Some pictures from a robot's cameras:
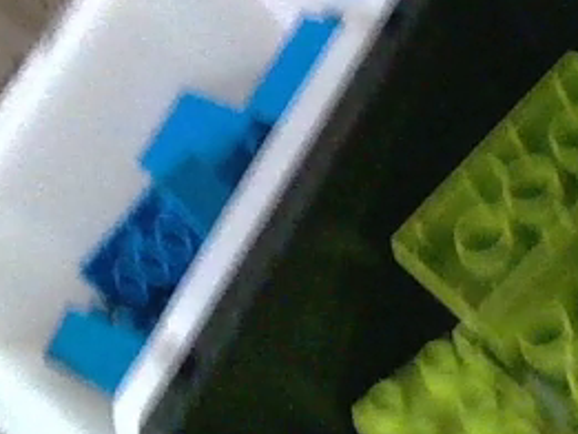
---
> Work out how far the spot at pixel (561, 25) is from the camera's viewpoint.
The distance between the lens and the spot at pixel (561, 25) is 0.194 metres.
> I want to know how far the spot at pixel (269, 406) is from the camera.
The z-distance from the camera to the spot at pixel (269, 406) is 0.196 metres.
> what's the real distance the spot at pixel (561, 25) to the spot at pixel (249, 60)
Going straight from the spot at pixel (561, 25) to the spot at pixel (249, 60) covers 0.143 metres.
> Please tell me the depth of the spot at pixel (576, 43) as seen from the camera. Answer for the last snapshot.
Judging by eye, the spot at pixel (576, 43) is 0.195 metres from the camera.
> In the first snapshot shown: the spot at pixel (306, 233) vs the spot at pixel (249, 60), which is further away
Measured from the camera, the farther of the spot at pixel (306, 233) and the spot at pixel (249, 60) is the spot at pixel (249, 60).
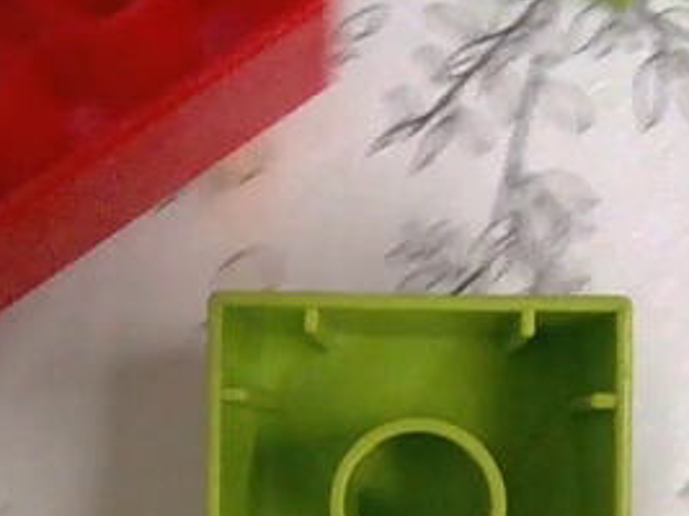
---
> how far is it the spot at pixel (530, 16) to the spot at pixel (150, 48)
Between the spot at pixel (530, 16) and the spot at pixel (150, 48), the distance is 0.045 metres.
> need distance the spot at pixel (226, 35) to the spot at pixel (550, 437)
Straight-line distance, the spot at pixel (226, 35) to the spot at pixel (550, 437): 0.048 metres.
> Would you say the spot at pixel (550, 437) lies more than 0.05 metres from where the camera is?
yes
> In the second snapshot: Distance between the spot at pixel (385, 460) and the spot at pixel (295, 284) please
A straight line from the spot at pixel (385, 460) to the spot at pixel (295, 284) would be 0.027 metres long.
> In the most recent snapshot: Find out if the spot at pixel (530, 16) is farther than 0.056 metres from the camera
yes
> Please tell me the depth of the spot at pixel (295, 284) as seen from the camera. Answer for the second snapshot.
Judging by eye, the spot at pixel (295, 284) is 0.107 metres from the camera.
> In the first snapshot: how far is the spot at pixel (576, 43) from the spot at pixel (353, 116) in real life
The spot at pixel (353, 116) and the spot at pixel (576, 43) sit about 0.056 metres from each other.
